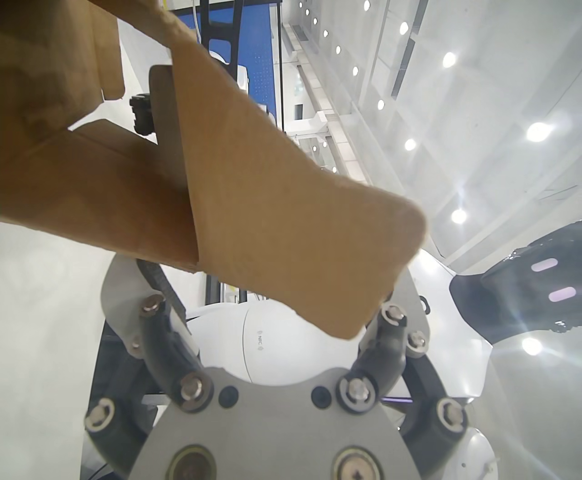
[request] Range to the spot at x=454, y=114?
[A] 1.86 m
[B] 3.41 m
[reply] B
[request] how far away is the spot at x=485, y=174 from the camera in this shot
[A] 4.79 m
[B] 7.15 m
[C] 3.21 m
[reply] C
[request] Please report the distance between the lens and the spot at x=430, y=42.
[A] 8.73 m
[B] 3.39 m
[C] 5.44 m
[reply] B
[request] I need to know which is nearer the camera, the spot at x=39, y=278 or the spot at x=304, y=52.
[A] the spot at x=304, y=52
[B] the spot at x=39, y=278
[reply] B
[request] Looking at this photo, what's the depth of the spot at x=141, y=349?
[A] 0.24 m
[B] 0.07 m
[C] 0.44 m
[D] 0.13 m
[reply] B
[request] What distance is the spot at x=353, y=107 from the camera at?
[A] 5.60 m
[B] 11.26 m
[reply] A
